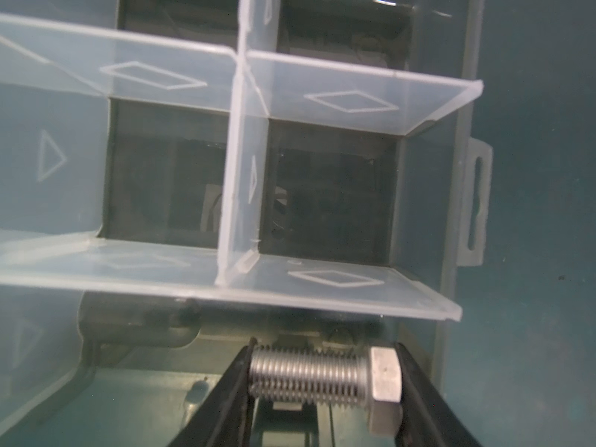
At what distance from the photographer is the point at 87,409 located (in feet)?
0.434

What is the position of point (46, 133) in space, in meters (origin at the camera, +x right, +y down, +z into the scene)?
(-0.087, -0.029, 0.096)

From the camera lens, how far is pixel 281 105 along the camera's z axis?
0.105m

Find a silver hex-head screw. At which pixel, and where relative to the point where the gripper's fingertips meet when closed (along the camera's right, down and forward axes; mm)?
[323, 377], offset (0, -3, -17)

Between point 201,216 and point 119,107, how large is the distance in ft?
0.196

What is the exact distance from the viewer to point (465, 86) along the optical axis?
73 mm

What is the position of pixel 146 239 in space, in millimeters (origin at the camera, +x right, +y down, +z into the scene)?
(-70, 7, 125)

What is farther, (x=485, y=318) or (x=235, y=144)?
(x=485, y=318)

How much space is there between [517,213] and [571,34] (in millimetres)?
99

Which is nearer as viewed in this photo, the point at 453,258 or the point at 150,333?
the point at 453,258

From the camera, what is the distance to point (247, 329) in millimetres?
127

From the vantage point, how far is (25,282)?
2.83 inches

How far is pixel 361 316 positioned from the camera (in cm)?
12.6

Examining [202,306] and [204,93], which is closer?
[204,93]

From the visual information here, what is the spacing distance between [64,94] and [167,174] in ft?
0.136

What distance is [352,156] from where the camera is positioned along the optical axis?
12.2cm

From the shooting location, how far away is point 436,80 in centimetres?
7.3

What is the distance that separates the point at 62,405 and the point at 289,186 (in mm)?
141
